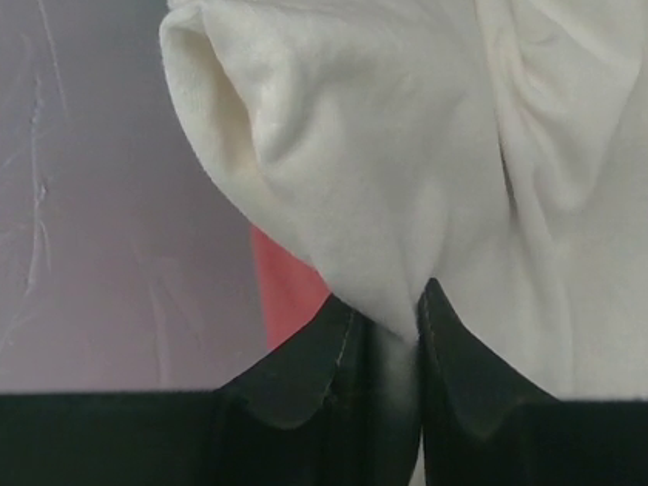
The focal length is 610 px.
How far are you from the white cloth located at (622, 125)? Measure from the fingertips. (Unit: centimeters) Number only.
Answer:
7.1
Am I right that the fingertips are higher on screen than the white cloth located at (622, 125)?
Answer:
no
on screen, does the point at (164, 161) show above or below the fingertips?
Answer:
above
